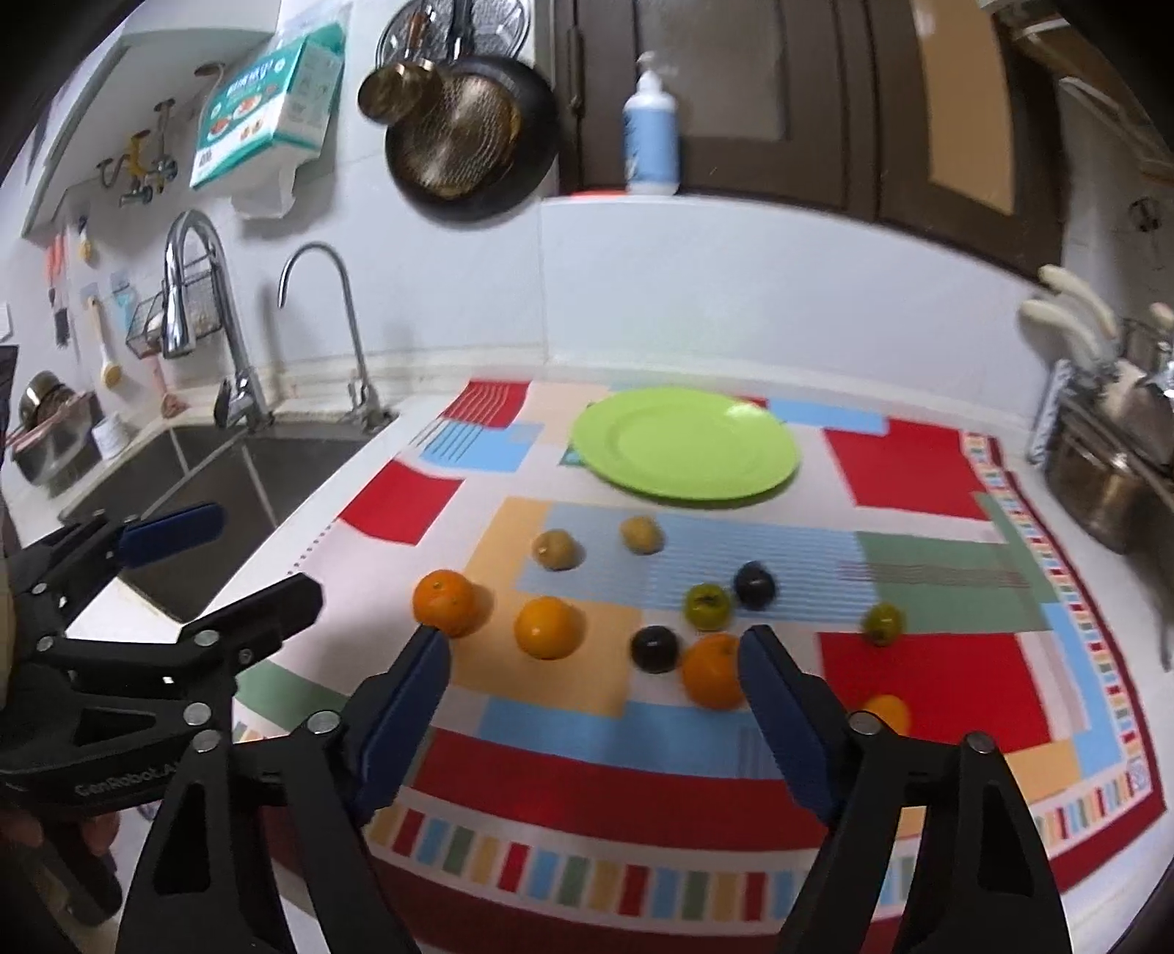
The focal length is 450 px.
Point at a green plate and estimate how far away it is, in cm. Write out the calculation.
Pixel: (763, 448)
Edge pixels: (570, 431), (800, 460)
Size in pixels = sqrt((800 - 570)**2 + (460 - 431)**2) = 232 px
True size ~ 21.9 cm
Distance = focal length * true size / size in pixels = 450 * 21.9 / 232 = 42.5 cm
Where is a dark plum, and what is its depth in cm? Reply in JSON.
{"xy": [652, 649], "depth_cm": 22.8}
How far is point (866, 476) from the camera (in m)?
0.394
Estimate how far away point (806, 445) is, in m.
0.444
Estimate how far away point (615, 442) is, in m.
0.435
